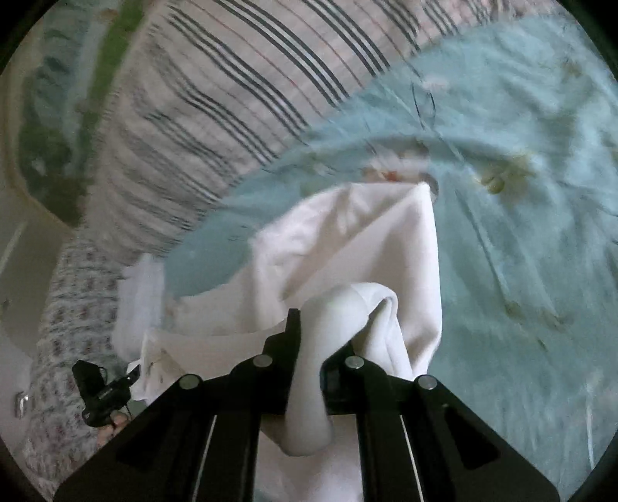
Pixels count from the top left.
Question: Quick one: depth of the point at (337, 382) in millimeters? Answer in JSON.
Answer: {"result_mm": 79}

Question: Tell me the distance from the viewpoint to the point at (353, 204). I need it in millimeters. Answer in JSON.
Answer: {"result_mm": 219}

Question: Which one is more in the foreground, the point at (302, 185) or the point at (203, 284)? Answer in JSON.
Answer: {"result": "point at (302, 185)"}

